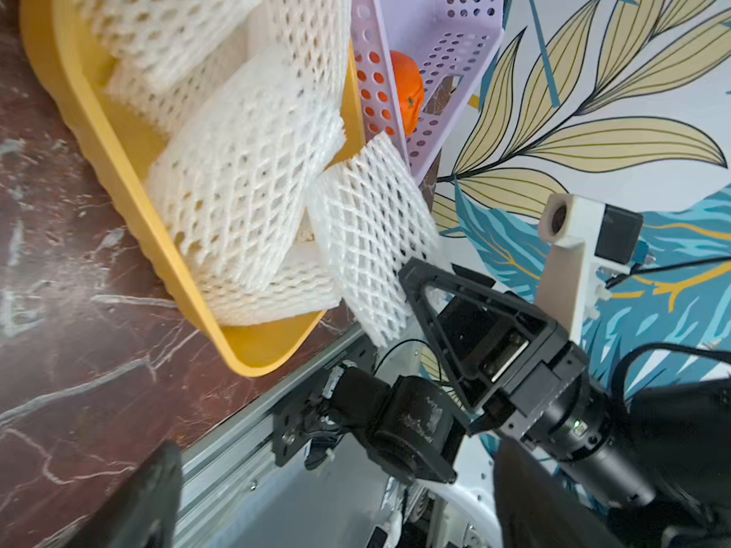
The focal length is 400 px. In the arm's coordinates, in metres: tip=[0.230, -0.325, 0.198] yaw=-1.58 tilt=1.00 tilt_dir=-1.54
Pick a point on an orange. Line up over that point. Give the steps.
Orange: at (406, 73)
Going straight down, the gripper lands at: (7, 251)
Gap right in the picture ≈ 0.271 m
Gap up in the picture ≈ 0.055 m
Picture right, in the arm's axes = (cos(yaw), sin(yaw)) = (cos(-1.58), sin(-1.58)) = (-0.009, -1.000)
Picture up, in the arm's axes = (-sin(yaw), cos(yaw)) = (1.000, -0.009)
Move = gap right * picture right + gap up * picture up = 0.271 * (-0.009, -1.000) + 0.055 * (1.000, -0.009) = (0.053, -0.271) m
New position = tip + move = (0.230, -0.325) + (0.053, -0.271) = (0.283, -0.596) m
Distance to move = sqrt(0.053^2 + (-0.271)^2) = 0.276 m
Lined up already (within 0.02 m)? 0.276 >= 0.02, so no
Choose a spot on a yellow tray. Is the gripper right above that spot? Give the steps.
Yellow tray: at (70, 60)
Going straight down, the gripper lands at: (7, 251)
Gap right in the picture ≈ 0.016 m
Gap up in the picture ≈ 0.078 m
Picture right, in the arm's axes = (cos(yaw), sin(yaw)) = (cos(-1.58), sin(-1.58)) = (-0.009, -1.000)
Picture up, in the arm's axes = (-sin(yaw), cos(yaw)) = (1.000, -0.009)
Move = gap right * picture right + gap up * picture up = 0.016 * (-0.009, -1.000) + 0.078 * (1.000, -0.009) = (0.078, -0.017) m
New position = tip + move = (0.230, -0.325) + (0.078, -0.017) = (0.308, -0.342) m
Distance to move = sqrt(0.078^2 + (-0.017)^2) = 0.080 m
Lined up (within 0.02 m)? 0.080 >= 0.02, so no
